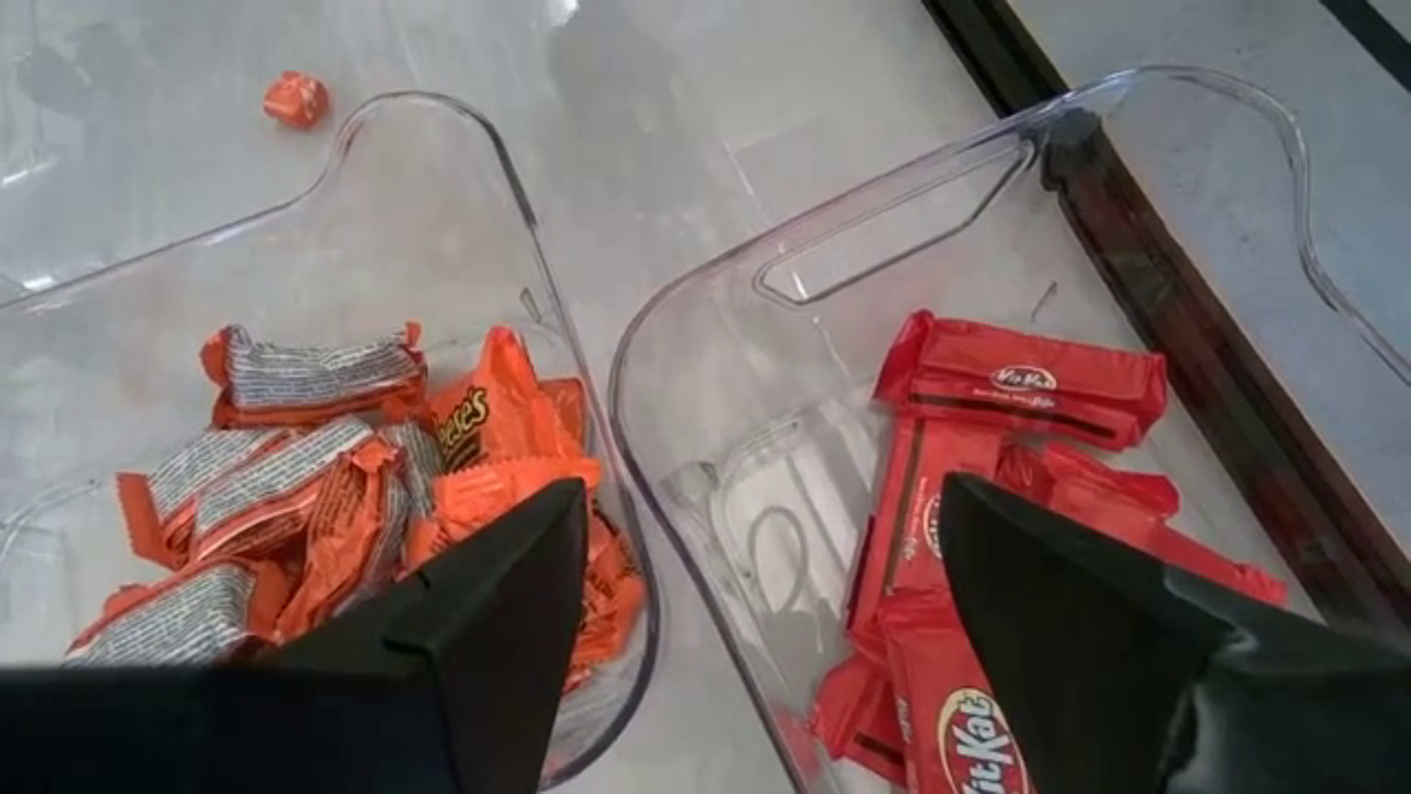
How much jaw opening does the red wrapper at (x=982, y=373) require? 2.9 cm.
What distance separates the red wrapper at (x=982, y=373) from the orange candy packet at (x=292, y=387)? 22.5 cm.
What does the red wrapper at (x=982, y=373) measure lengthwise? 8.4 cm.
